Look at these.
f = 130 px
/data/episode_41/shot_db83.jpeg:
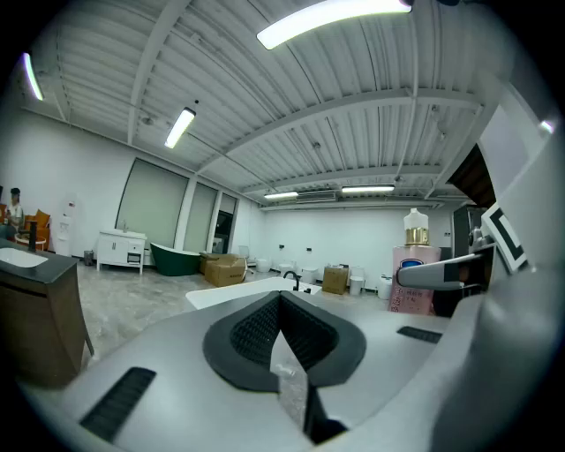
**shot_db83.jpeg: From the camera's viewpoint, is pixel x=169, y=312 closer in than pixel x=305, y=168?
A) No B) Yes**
B) Yes

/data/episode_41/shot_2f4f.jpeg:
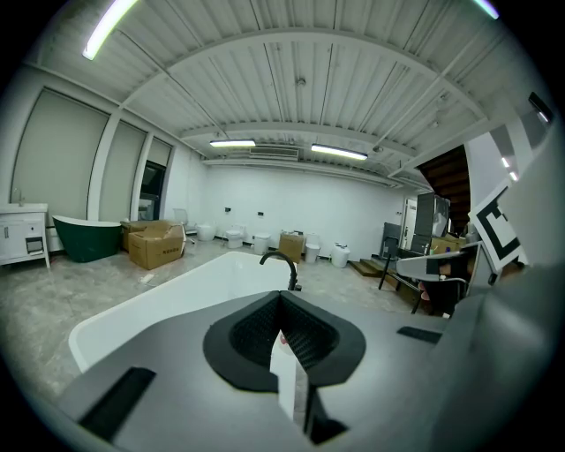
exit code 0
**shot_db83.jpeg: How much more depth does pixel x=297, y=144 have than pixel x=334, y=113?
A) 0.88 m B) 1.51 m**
A) 0.88 m

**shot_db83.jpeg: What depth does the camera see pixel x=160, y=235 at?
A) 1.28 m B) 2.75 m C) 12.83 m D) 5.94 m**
B) 2.75 m

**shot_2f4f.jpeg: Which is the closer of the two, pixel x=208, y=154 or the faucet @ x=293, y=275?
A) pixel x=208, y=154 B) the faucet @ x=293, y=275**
B) the faucet @ x=293, y=275

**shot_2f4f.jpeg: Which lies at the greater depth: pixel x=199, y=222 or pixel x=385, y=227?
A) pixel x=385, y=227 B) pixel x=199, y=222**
B) pixel x=199, y=222

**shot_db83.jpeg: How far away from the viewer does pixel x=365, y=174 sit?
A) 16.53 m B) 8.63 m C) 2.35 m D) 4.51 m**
C) 2.35 m

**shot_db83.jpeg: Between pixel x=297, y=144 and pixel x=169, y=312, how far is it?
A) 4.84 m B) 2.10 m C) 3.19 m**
C) 3.19 m

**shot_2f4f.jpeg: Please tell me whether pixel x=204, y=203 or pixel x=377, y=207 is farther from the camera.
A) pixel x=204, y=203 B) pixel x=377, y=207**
A) pixel x=204, y=203

